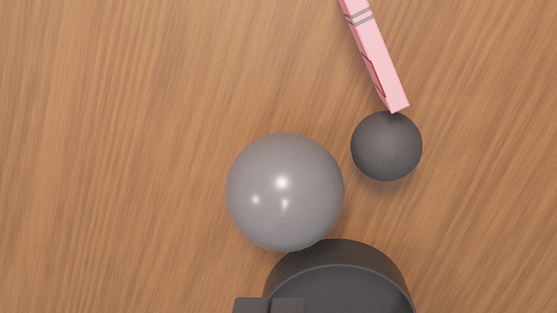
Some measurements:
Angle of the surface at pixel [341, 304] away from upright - 90 deg
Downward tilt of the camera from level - 70 deg
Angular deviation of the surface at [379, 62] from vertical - 90 deg
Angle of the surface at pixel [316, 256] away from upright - 1 deg
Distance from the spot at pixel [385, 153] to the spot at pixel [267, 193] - 6.6 centimetres
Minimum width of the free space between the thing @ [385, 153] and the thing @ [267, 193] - 1.0 centimetres
